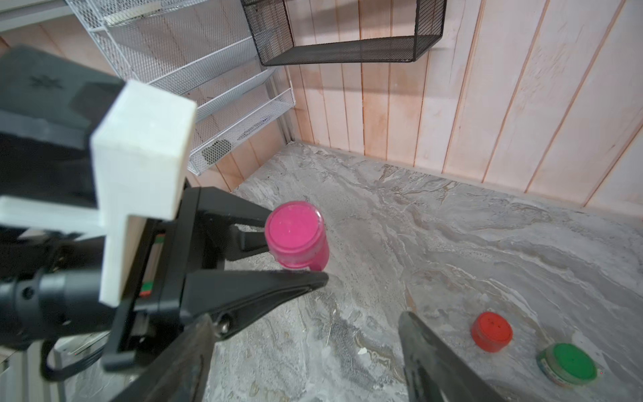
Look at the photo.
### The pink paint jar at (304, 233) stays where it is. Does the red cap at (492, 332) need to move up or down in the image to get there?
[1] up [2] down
[1] up

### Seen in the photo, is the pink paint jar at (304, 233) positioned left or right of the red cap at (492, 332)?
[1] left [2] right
[1] left

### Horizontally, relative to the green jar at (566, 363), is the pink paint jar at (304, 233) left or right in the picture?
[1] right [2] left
[2] left

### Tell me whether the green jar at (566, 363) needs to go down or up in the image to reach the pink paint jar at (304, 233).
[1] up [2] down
[1] up

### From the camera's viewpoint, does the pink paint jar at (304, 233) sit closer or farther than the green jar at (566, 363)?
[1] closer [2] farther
[1] closer

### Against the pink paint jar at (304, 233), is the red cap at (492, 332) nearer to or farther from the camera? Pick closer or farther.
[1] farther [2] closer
[1] farther

